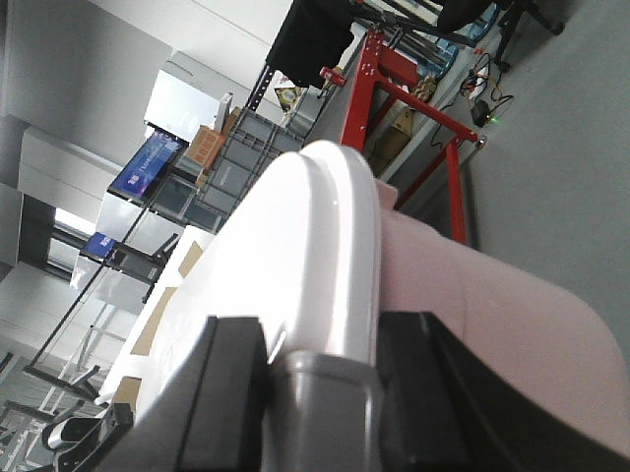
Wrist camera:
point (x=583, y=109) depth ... 1.785 m
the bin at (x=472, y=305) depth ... 0.151 m
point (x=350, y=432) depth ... 0.092 m
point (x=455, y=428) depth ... 0.074 m
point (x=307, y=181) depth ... 0.151 m
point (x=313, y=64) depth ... 2.538 m
